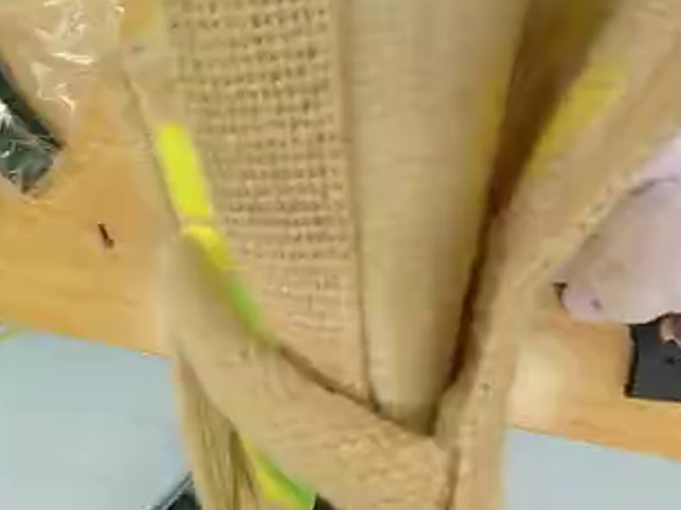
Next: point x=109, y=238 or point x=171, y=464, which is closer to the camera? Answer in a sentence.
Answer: Between point x=171, y=464 and point x=109, y=238, the nearer to the camera turns out to be point x=109, y=238.
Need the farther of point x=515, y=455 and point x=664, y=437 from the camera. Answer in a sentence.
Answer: In terms of distance to the camera, between point x=515, y=455 and point x=664, y=437 the larger belongs to point x=515, y=455.
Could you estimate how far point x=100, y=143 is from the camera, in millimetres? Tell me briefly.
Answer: In camera coordinates, point x=100, y=143 has a depth of 521 mm.
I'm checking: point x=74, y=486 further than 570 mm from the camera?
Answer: Yes
